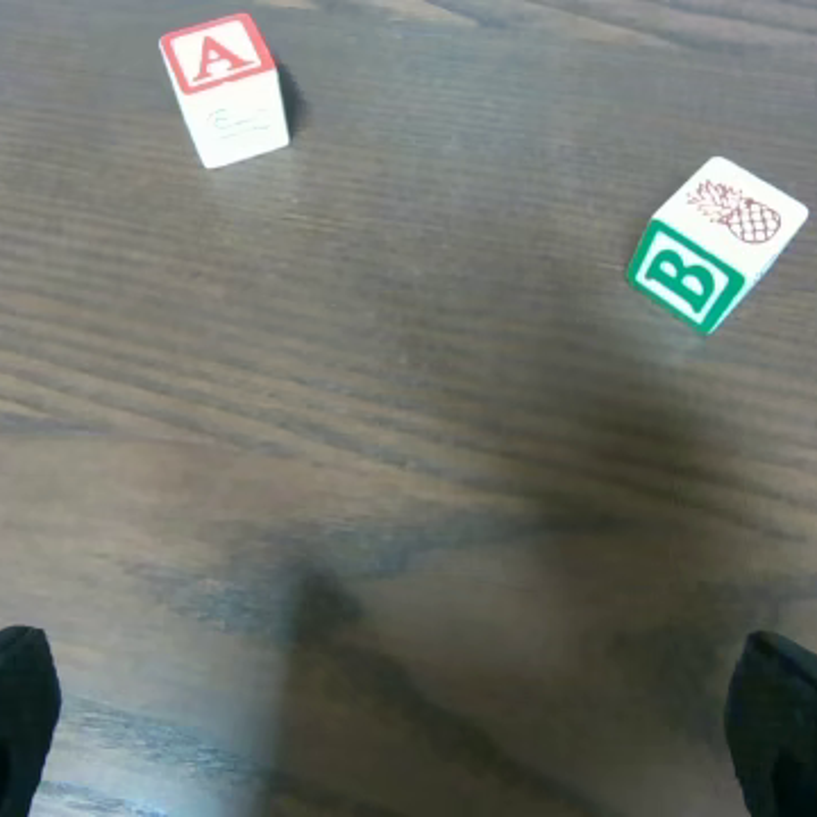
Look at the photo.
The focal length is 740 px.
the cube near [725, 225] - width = 1.2 inches
